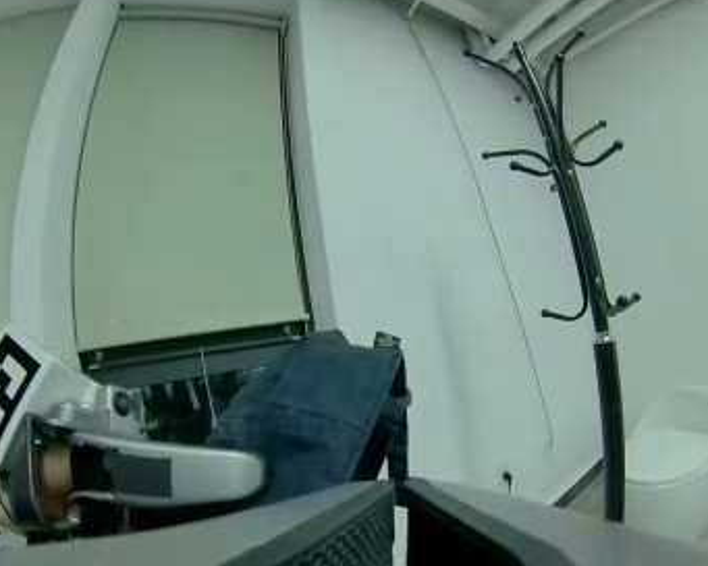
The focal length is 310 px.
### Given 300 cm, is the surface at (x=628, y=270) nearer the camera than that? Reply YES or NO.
YES.

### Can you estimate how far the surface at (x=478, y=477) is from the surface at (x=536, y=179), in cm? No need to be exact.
Roughly 157 cm.

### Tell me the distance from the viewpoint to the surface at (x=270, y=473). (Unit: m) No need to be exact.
Roughly 0.15 m.

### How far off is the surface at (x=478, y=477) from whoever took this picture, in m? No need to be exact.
Roughly 1.00 m.

